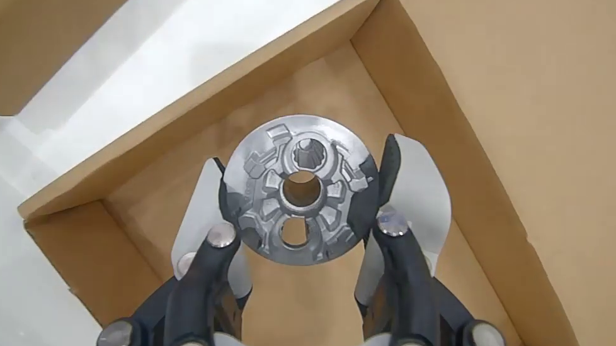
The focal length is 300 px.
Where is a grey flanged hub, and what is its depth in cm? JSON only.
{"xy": [299, 198], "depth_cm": 11.7}
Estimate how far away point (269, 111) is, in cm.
20.8
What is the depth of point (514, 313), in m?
0.23
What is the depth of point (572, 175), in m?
0.17
